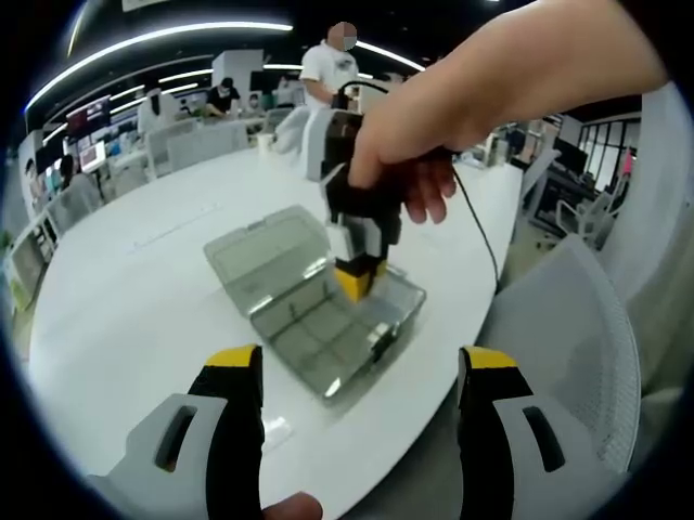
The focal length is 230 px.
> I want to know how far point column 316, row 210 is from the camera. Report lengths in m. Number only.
0.493
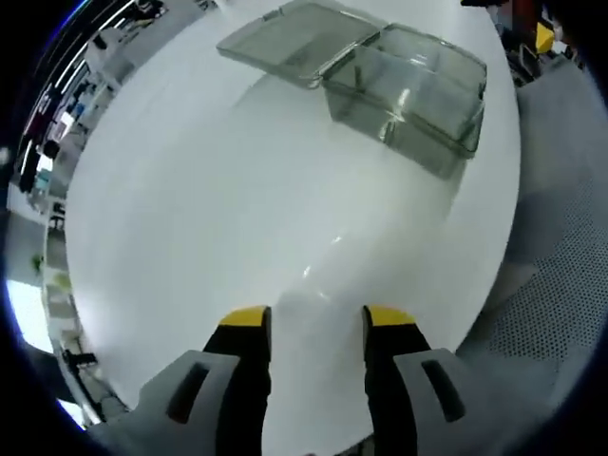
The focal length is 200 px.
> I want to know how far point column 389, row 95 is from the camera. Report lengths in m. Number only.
0.159
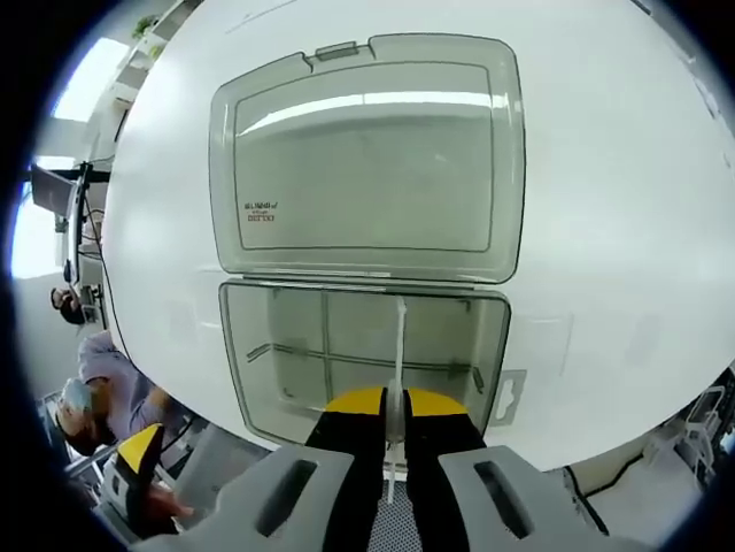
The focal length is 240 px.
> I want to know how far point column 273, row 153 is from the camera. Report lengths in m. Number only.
0.106
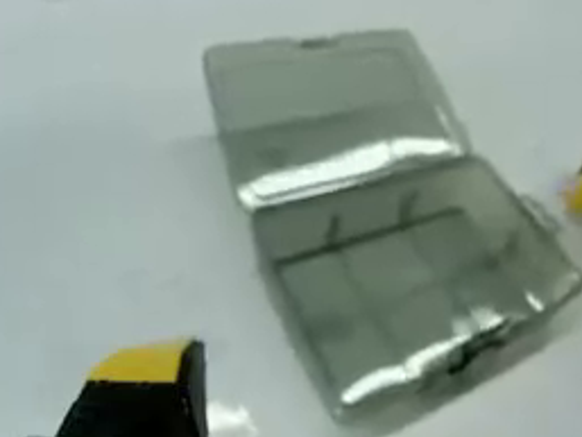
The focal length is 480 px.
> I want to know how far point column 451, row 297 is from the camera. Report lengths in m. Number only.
0.286
